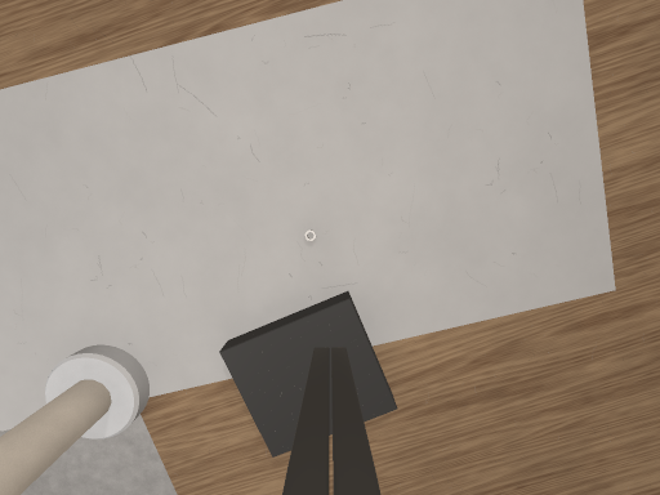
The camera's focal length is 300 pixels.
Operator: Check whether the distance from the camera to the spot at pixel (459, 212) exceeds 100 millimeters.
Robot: Yes.
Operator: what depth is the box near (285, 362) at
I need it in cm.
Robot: Looks like 27.2 centimeters.
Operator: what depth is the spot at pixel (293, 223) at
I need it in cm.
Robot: 28.1 centimeters or so.
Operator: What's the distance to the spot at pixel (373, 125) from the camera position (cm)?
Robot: Maybe 26.9 centimeters.
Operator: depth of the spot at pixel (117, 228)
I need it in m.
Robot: It's roughly 0.280 meters from the lens.
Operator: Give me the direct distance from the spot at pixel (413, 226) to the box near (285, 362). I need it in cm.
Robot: About 17.5 centimeters.
